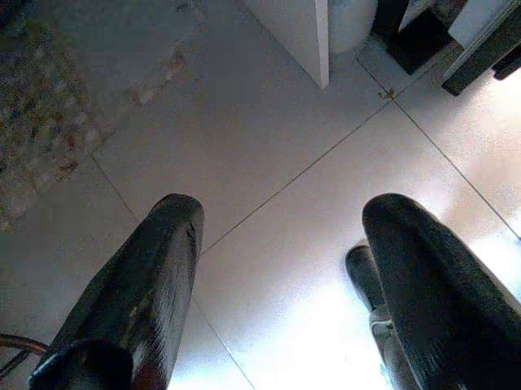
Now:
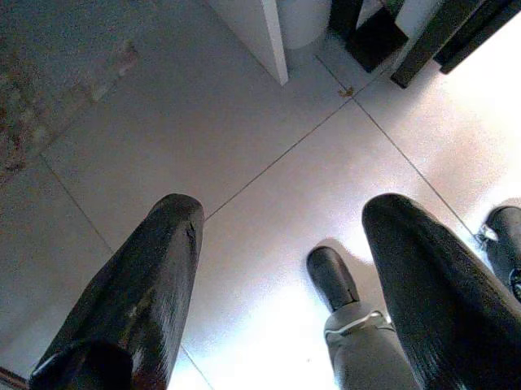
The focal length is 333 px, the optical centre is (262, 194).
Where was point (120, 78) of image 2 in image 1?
[167, 83]
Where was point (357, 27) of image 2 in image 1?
[400, 29]
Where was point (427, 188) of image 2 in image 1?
[469, 189]
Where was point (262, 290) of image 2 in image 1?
[301, 288]
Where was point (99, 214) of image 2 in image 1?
[145, 211]
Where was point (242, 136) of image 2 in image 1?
[283, 138]
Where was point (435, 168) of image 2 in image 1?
[479, 169]
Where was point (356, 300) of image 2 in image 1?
hidden
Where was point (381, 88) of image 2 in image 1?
[422, 89]
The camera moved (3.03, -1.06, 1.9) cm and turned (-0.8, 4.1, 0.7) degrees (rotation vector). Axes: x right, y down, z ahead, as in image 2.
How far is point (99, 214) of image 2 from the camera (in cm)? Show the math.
In image 1: (145, 211)
Lens distortion: small
Corrected for the turn = (145, 211) rotated by (0.8, -4.1, -0.7) degrees = (118, 208)
Disparity in x = 118 - 99 = 19 px
Pixels from centre = 118 - 262 = -144 px
Depth = (focal length * move right - pixels from centre * move ahead) / disparity = (333 * 3.03 - (-144) * 1.9) / 19 = (1008.99 - (-273.6)) / 19 = 1282.59 / 19 = 67.5 cm
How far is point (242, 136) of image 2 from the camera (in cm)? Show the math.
In image 1: (283, 138)
Lens distortion: small
Corrected for the turn = (283, 138) rotated by (0.8, -4.1, -0.7) degrees = (258, 133)
Disparity in x = 258 - 242 = 16 px
Pixels from centre = 258 - 262 = -4 px
Depth = (focal length * move right - pixels from centre * move ahead) / disparity = (333 * 3.03 - (-4) * 1.9) / 16 = (1008.99 - (-7.6)) / 16 = 1016.59 / 16 = 63.5 cm
